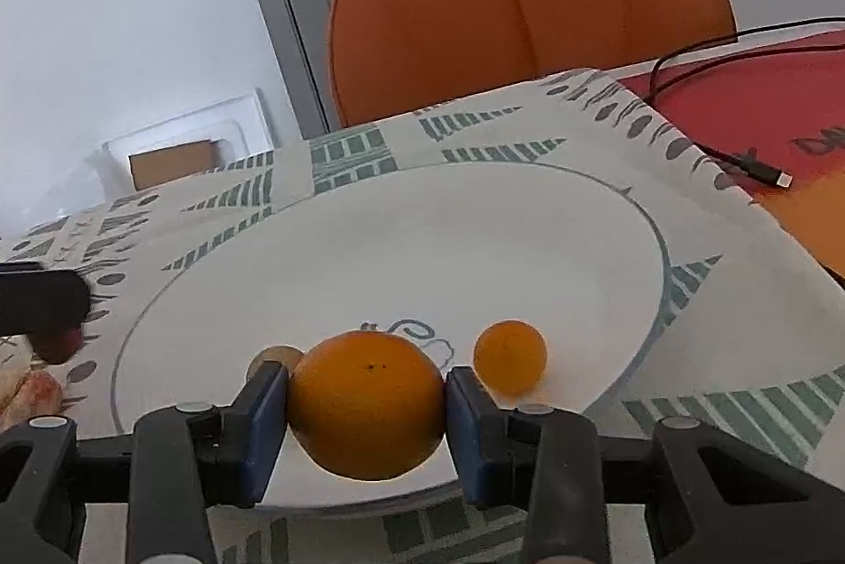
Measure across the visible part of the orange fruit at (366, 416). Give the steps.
Physical size ≈ 2.9 cm
Edge pixels: (366, 331), (366, 479)
Apparent size = 479 − 331 = 148 px
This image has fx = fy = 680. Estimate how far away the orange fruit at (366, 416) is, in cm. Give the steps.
Depth = focal length × physical size / apparent size = 680 × 2.9 / 148 = 13.3 cm
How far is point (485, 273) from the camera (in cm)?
28.1
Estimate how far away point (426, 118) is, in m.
0.510
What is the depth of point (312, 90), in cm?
172.0
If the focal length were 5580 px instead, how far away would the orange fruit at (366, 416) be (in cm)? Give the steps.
Depth = focal length × physical size / apparent size = 5580 × 2.9 / 148 = 109.3 cm
